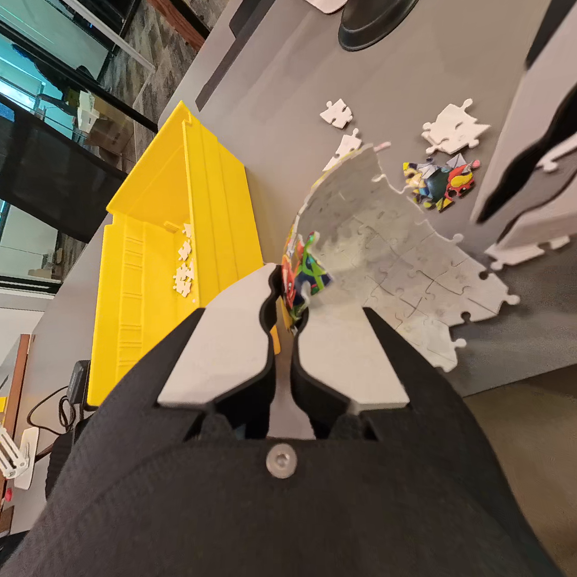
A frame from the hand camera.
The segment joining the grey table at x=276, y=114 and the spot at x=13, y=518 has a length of 1348 mm.
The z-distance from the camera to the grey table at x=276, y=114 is 332 mm.
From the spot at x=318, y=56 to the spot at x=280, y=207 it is 191 mm.
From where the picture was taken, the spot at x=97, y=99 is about 2977 mm away.
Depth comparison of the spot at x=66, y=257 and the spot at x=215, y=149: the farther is the spot at x=66, y=257.
